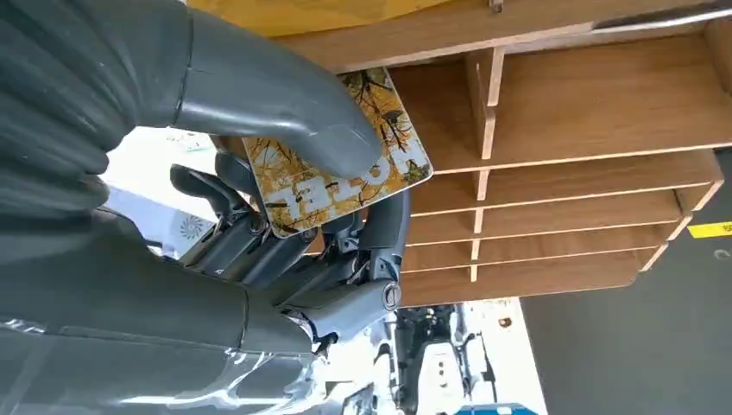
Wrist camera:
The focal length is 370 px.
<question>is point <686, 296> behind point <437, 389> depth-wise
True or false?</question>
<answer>False</answer>
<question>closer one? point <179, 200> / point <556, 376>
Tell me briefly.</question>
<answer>Should be point <556, 376>.</answer>
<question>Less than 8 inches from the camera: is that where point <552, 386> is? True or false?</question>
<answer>False</answer>
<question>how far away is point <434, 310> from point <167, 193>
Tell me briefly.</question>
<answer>About 77.7 inches, straight-line.</answer>
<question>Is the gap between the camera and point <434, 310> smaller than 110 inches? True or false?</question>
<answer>True</answer>
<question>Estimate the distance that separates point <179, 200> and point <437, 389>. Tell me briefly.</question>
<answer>Approximately 74.9 inches.</answer>
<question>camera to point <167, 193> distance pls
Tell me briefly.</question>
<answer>It's about 15.0 inches away.</answer>
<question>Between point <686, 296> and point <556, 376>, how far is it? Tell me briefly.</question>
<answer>Approximately 4.7 inches.</answer>
